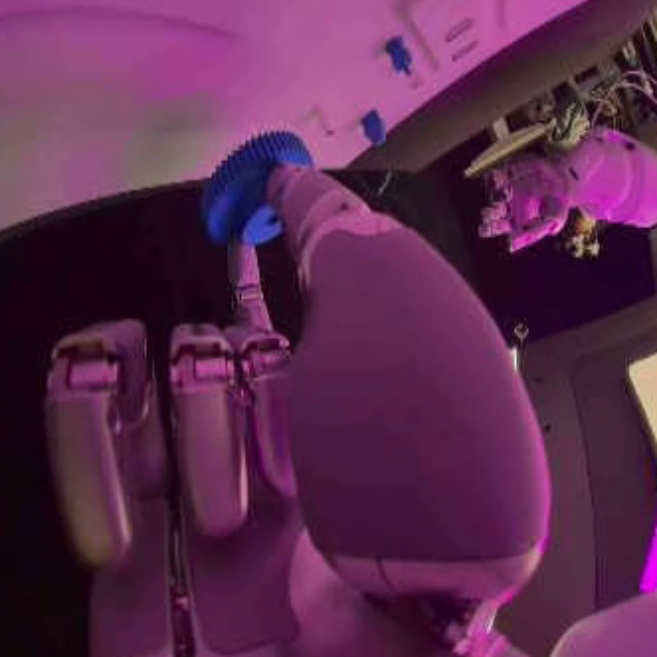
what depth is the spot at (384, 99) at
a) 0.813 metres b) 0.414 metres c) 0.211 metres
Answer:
c
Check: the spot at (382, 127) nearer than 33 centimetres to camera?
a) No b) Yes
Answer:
b
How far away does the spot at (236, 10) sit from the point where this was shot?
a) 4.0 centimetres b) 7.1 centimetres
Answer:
b
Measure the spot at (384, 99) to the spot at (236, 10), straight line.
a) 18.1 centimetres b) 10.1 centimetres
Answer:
a
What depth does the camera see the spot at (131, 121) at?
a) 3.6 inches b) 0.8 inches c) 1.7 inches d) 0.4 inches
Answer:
a
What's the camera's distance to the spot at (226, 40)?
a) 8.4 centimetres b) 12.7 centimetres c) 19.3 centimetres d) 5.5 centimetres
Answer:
a
